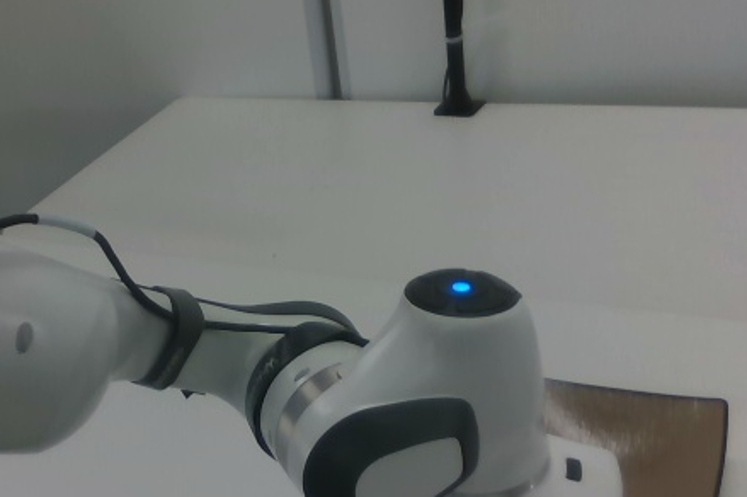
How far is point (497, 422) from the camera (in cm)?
63.2
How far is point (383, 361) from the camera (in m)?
0.616
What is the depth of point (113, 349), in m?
0.540
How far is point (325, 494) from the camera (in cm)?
61.3
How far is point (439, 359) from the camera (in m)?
0.609
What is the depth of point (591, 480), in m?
0.677
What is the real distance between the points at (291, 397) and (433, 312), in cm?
10.2
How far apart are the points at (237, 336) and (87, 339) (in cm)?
18.2
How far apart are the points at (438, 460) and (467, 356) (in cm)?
6.4
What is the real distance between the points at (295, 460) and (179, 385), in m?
0.102
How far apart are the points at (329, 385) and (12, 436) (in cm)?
20.3
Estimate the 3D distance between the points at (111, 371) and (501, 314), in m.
0.232
